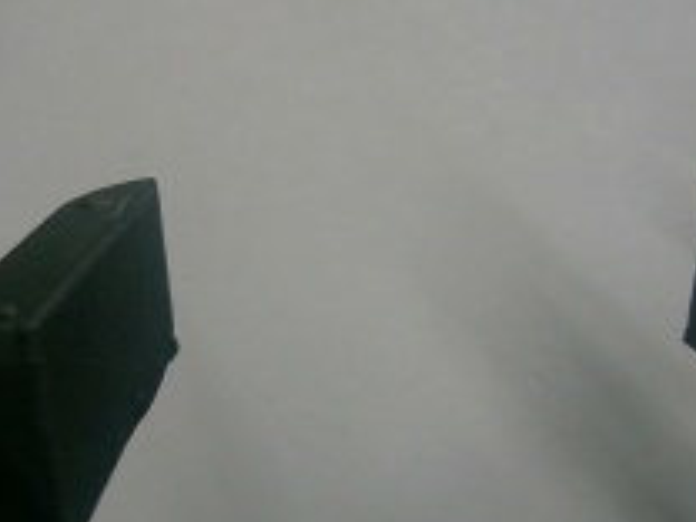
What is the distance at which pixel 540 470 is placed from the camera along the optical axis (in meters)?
0.14

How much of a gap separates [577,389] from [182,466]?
0.292 ft

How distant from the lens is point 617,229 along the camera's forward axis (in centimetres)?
15.4

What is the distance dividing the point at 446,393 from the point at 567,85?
0.267ft

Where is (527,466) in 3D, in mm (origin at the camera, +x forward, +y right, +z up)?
(140, 35, -40)

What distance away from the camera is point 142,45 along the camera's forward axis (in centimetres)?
24.3

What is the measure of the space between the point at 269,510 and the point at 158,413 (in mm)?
39

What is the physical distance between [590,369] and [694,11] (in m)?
0.09

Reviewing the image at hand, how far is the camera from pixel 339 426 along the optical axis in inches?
6.23

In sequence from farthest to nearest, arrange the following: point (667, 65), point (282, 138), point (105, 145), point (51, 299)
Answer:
point (105, 145), point (282, 138), point (667, 65), point (51, 299)

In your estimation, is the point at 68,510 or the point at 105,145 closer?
the point at 68,510

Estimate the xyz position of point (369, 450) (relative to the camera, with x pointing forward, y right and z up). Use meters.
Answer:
(0.154, 0.005, -0.039)

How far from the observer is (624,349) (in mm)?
143

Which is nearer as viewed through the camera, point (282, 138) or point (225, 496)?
point (225, 496)

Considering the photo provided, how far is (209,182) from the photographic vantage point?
0.20 metres

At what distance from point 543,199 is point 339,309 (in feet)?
0.17

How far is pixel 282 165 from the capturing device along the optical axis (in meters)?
0.20

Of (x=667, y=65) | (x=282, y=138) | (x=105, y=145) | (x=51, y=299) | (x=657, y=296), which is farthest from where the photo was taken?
(x=105, y=145)

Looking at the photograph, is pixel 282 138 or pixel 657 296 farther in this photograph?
pixel 282 138

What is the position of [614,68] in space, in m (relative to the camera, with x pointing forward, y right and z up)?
(0.172, 0.065, 0.047)

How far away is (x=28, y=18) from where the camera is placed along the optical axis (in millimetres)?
275

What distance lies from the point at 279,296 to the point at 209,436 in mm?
36

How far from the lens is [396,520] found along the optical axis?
145 millimetres
